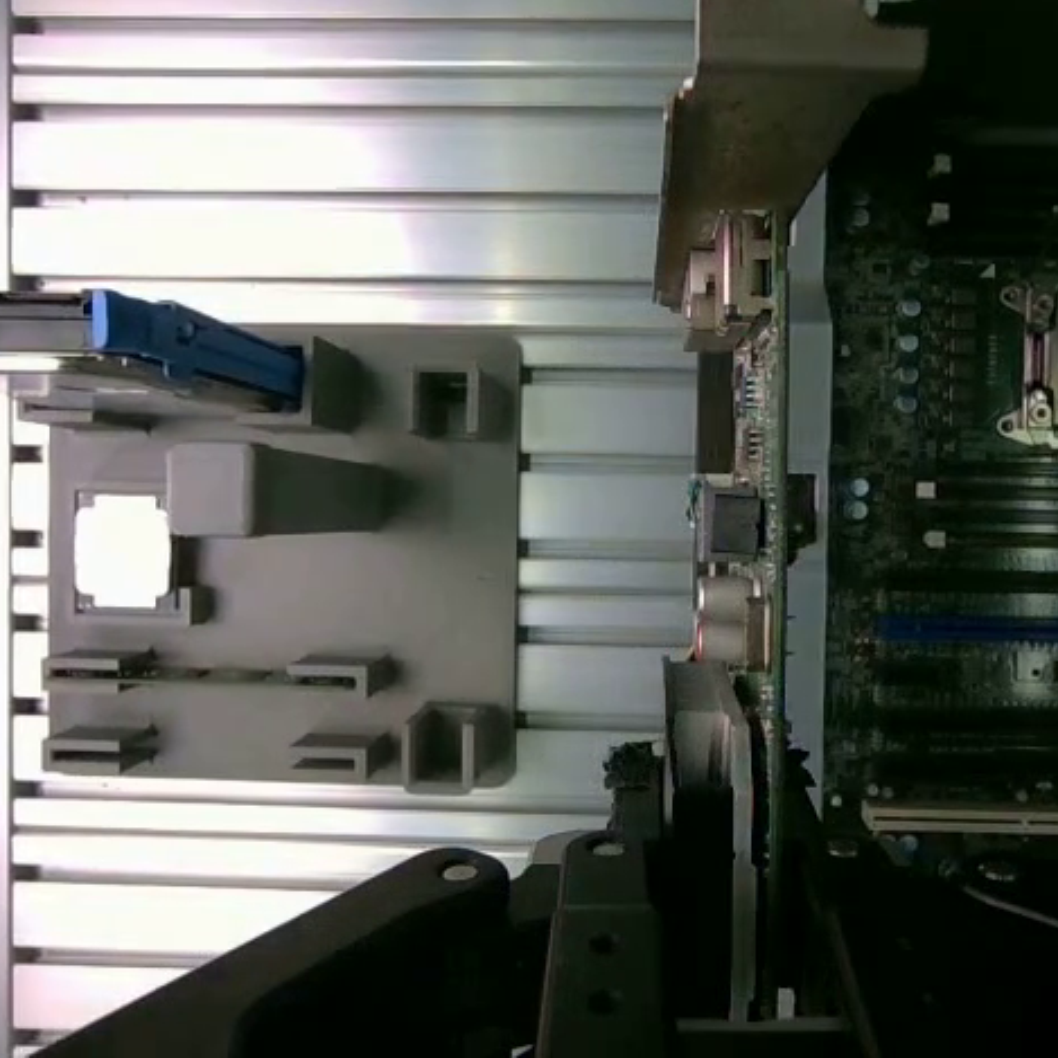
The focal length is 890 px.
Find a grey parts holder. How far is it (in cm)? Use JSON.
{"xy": [353, 556], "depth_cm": 40.7}
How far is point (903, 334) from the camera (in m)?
0.380
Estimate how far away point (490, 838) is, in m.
0.413
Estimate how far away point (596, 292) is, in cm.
40.5
